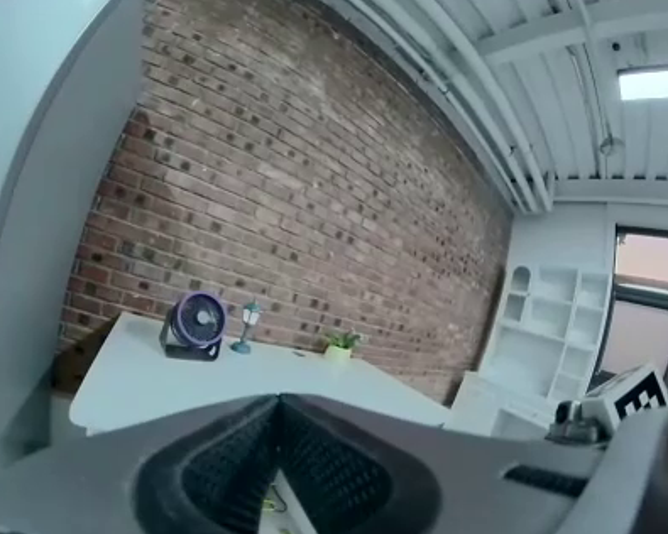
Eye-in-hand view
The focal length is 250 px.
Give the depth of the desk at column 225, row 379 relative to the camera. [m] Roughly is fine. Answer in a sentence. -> That's 0.6 m.
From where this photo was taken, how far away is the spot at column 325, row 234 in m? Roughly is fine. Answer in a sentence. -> The camera is 1.2 m from the spot at column 325, row 234.
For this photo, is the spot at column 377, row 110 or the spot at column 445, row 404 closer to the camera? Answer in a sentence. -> The nearer one is the spot at column 377, row 110.
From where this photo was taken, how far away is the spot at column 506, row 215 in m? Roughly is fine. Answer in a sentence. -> It's 2.7 m away.
